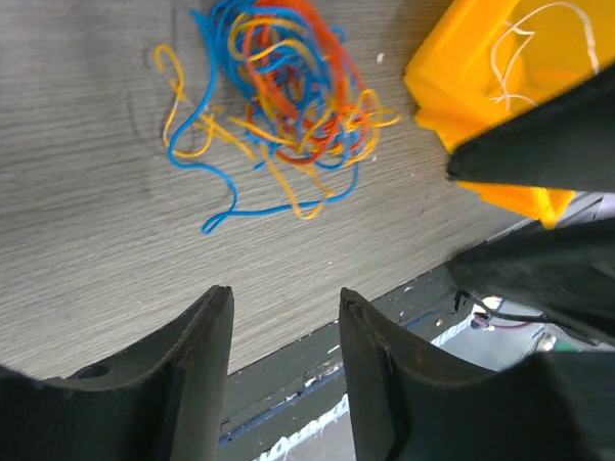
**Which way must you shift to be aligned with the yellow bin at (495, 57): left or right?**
Right.

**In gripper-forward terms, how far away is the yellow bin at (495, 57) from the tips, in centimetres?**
21.3 centimetres.

